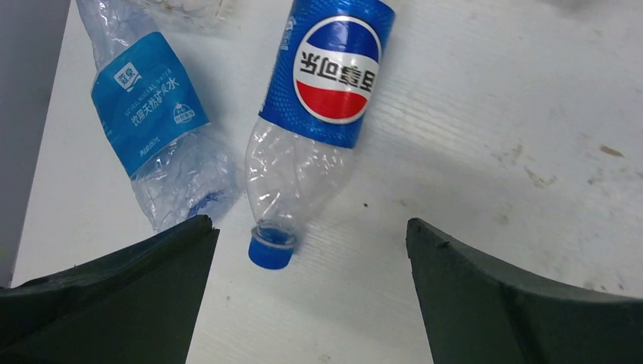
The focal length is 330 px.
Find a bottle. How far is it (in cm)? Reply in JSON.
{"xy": [302, 170], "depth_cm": 23.2}
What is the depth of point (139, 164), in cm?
22.2
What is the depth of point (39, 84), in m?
0.287
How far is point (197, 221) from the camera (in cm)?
13.2
